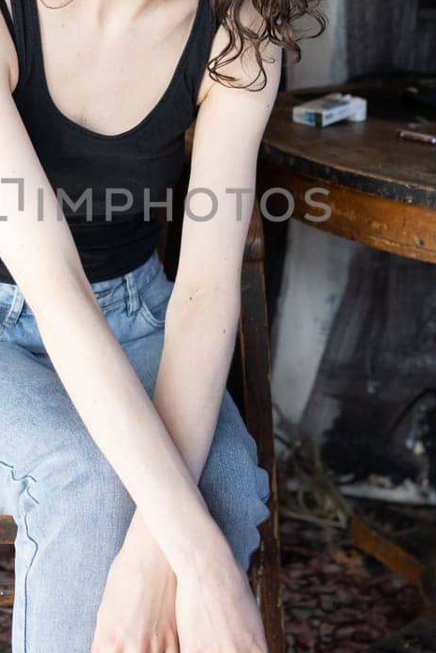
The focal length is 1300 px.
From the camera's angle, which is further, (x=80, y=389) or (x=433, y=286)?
(x=433, y=286)

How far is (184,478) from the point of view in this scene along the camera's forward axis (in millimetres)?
1301

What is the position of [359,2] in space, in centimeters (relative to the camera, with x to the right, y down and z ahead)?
(27, -61, 241)

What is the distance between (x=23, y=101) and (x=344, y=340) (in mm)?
1268

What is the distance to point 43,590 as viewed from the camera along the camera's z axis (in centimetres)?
128

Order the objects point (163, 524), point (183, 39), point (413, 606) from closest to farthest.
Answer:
point (163, 524)
point (183, 39)
point (413, 606)

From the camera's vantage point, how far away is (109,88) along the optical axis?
147 centimetres

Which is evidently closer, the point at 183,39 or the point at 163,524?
the point at 163,524

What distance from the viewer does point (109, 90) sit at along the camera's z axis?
1.47 meters

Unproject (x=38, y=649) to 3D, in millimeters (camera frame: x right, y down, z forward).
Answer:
(-174, 311, 1277)

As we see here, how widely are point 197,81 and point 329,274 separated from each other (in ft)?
3.49

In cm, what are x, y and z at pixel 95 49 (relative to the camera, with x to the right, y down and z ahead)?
(-14, -32, 146)

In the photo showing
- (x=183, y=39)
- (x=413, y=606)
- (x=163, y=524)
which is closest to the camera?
(x=163, y=524)

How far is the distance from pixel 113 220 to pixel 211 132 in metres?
0.16

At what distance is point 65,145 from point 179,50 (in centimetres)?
18

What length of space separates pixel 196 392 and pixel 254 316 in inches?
10.8

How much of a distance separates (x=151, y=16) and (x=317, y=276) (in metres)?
1.11

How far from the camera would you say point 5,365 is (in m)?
1.40

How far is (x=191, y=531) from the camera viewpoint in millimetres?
1275

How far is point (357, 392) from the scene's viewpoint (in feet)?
8.53

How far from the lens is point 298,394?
2605mm

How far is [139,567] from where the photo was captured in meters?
1.26
